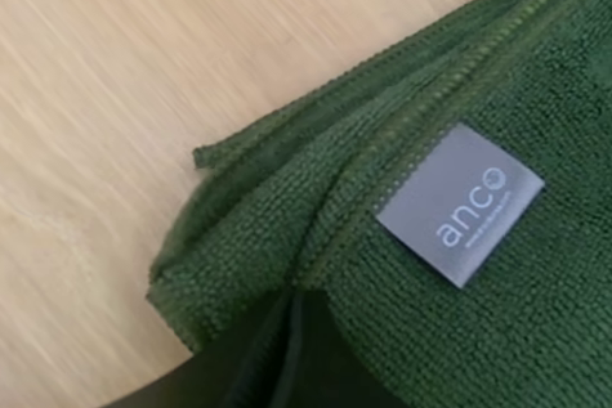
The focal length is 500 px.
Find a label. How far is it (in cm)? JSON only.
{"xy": [460, 204], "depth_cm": 12.2}
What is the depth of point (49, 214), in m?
0.121
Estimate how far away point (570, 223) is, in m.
0.131
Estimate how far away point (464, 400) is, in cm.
11.7
